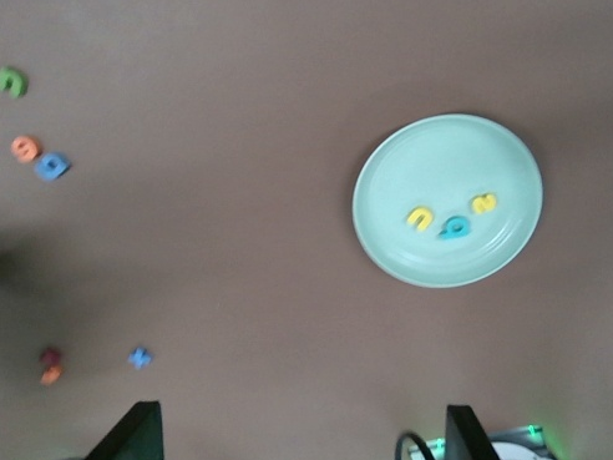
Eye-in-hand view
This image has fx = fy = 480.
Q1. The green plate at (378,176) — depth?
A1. Approximately 51.9 centimeters.

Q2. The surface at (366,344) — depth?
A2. Approximately 63.1 centimeters.

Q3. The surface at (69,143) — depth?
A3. Approximately 56.0 centimeters.

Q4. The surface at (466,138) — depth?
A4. Approximately 49.0 centimeters.

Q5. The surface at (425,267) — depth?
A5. Approximately 55.6 centimeters.

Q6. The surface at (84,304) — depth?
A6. Approximately 66.2 centimeters.

